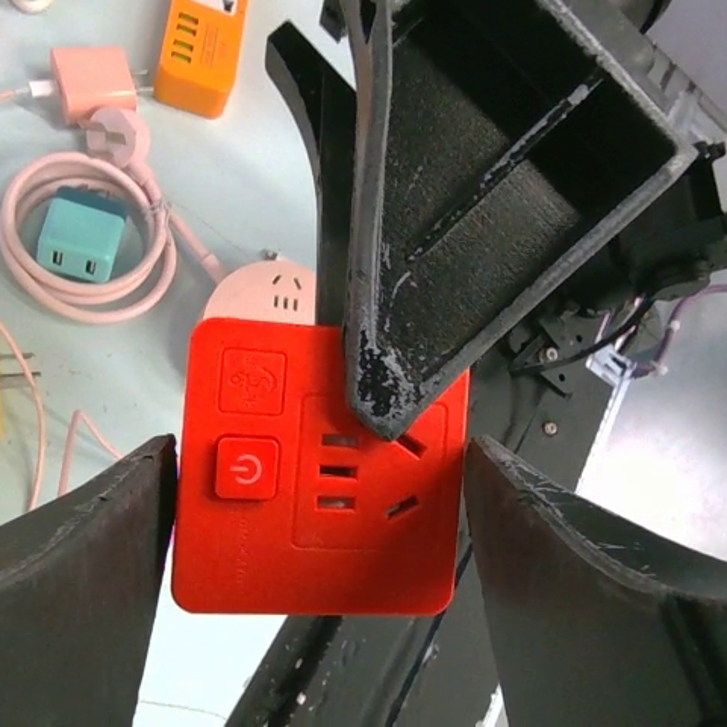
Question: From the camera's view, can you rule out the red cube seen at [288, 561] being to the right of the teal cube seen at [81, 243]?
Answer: no

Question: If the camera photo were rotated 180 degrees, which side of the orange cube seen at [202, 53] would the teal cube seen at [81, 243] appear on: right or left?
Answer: right

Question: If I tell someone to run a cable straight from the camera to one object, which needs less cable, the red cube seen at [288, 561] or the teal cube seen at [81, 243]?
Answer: the red cube

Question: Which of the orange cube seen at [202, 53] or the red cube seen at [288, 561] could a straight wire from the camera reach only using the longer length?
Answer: the orange cube

